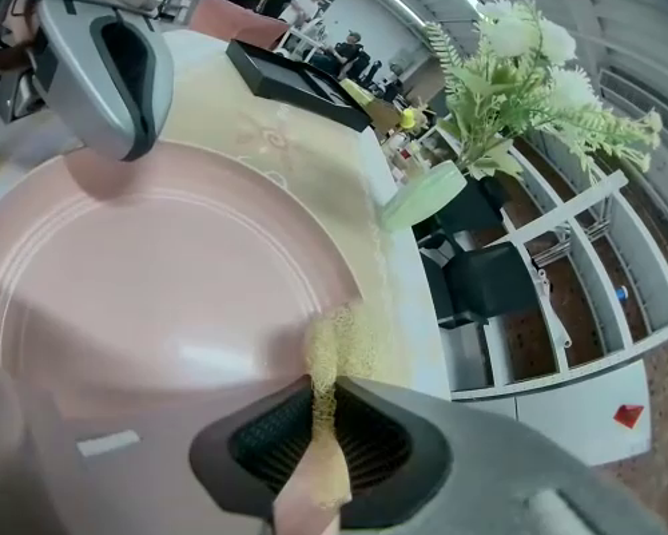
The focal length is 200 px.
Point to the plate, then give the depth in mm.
<156, 288>, 91 mm

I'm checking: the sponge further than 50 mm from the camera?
Yes

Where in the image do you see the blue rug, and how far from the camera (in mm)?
I don't see the blue rug anywhere in the frame.

